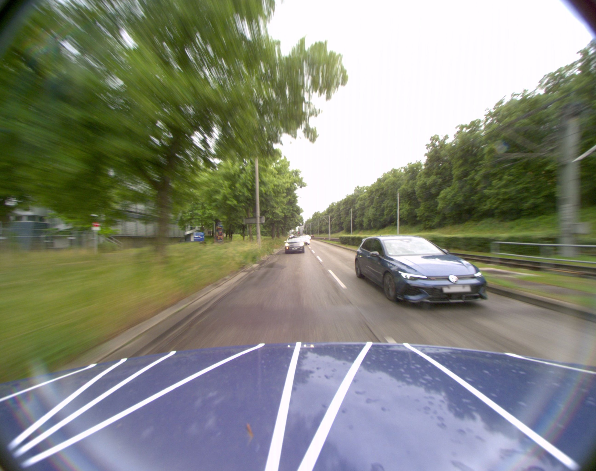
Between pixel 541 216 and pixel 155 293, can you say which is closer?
pixel 155 293

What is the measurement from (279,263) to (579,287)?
11180mm

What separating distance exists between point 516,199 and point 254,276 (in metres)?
34.5

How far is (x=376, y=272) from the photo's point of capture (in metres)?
5.53

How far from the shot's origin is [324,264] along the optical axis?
10579 millimetres

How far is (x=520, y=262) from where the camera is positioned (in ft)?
31.1

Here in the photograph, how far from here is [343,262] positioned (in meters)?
11.2

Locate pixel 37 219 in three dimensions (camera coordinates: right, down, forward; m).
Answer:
(-28.35, -2.03, 22.64)

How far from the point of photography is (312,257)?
14.1m

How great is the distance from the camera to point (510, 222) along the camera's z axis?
26.9 meters

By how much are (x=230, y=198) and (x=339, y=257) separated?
8599 mm

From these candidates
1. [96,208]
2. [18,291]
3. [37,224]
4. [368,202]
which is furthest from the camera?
[368,202]

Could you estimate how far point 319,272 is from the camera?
28.3 feet

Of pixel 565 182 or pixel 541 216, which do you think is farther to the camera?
pixel 541 216

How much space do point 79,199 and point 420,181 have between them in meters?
47.7

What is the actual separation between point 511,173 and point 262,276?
37082 mm

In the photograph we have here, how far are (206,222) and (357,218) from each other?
182ft

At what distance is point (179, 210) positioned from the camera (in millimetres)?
7102

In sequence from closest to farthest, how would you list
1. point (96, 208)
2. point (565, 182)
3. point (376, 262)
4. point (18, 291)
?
1. point (18, 291)
2. point (376, 262)
3. point (96, 208)
4. point (565, 182)

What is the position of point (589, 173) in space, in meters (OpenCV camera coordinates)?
(28.71, -6.34, 20.71)

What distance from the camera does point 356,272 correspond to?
7249mm

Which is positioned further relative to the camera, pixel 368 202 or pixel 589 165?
pixel 368 202

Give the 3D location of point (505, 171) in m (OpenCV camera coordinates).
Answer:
(27.40, -8.73, 27.77)
